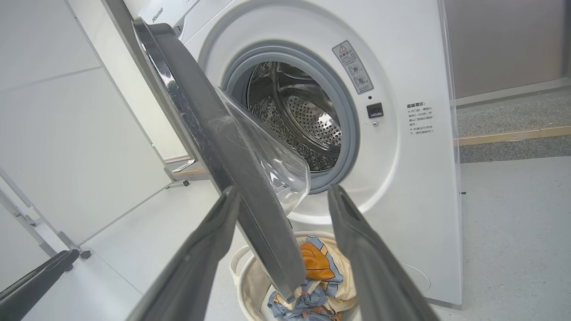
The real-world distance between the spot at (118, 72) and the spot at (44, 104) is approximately 61 cm.
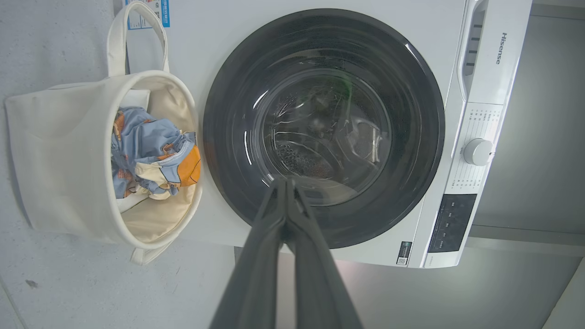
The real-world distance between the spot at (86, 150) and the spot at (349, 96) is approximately 46 cm.
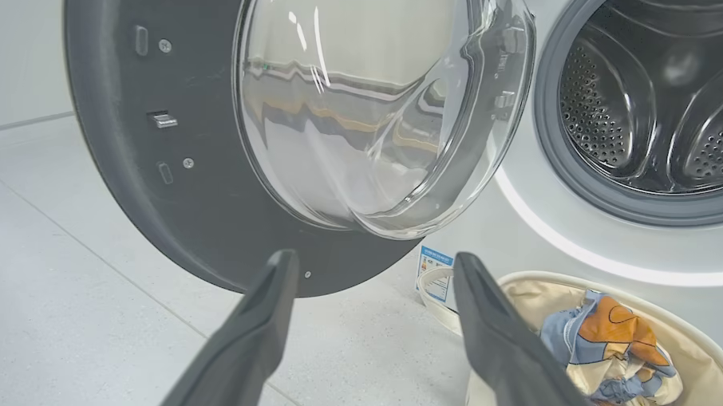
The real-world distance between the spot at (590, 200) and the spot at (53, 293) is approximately 110 cm.
